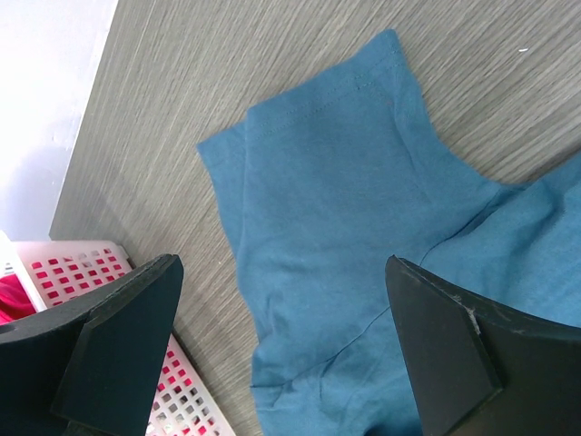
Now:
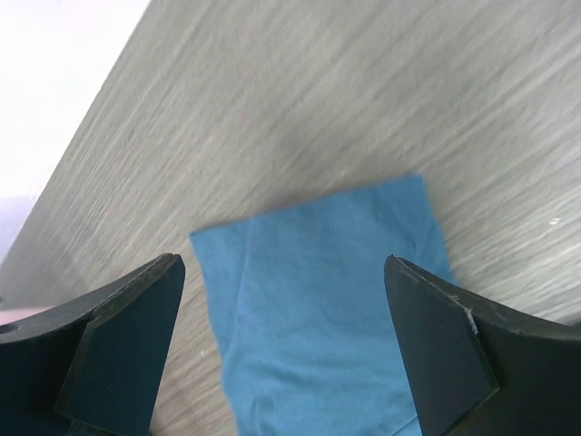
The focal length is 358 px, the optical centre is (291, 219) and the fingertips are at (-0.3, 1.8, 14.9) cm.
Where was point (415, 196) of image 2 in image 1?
[390, 55]
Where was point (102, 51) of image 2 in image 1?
out of view
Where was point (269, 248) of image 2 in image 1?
[264, 139]
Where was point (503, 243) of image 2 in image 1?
[476, 86]
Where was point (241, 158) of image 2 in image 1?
[233, 64]
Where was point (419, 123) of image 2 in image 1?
out of view
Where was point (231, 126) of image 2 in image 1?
[221, 34]
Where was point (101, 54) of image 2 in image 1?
out of view
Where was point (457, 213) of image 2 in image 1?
[430, 64]
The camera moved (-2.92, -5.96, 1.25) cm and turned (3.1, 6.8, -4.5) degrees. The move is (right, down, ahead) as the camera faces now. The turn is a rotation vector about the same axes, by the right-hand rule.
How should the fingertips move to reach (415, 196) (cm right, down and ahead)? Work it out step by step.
Match in image 1: (390, 55)
Lens distortion: small
Without the rotation = (390, 55) rotated by (-3.1, -6.8, 4.5) degrees = (355, 88)
Parallax in y = 88 − 196 = -108 px
Pixels from centre = 88 − 219 = -131 px
Depth = (focal length × move down − pixels from centre × move ahead) ÷ parallax = (358 × (-5.96) − (-131) × 1.25) ÷ (-108) = (-2133.68 − (-163.75)) ÷ (-108) = -1969.93 ÷ (-108) = 18.2 cm
Right of the camera = (x − centre x) × depth ÷ focal length = (415 − 291) × 18.2 ÷ 358 = 6.3 cm
Down from the camera = (y − centre y) × depth ÷ focal length = (196 − 219) × 18.2 ÷ 358 = -1.2 cm
Offset = (right, down, depth) − fingertips = (6.3, -1.2, 18.2) − (-0.3, 1.8, 14.9) = (6.6, -3.0, 3.3) cm
Between the fingers? no
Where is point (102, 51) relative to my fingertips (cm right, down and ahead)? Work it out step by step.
Match in image 1: out of view, so can't triangulate
Depth ≈ 26.5 cm
Right of the camera ≈ -14.2 cm
Down from the camera ≈ -12.7 cm
Offset = (right, down, depth) − fingertips = (-14.2, -12.7, 26.5) − (-0.3, 1.8, 14.9) = (-13.9, -14.5, 11.6) cm
Between the fingers? no
